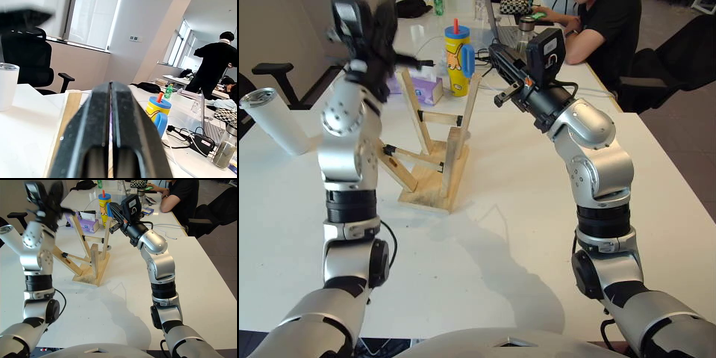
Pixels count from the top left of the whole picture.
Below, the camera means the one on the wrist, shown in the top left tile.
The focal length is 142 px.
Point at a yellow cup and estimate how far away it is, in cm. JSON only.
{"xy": [156, 111], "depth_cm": 50.8}
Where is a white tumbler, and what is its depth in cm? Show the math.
Pixel: (3, 86)
Opposite edges: (3, 62), (3, 111)
Size in the image = 111 - 62 = 49 px
Actual size ~ 18.2 cm
Depth = focal length * actual size / size in the image = 142 * 18.2 / 49 = 52.7 cm
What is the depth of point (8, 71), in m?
0.500
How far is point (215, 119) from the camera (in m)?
1.182
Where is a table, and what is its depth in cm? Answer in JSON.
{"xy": [15, 135], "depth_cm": 45.1}
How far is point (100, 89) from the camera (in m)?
0.080
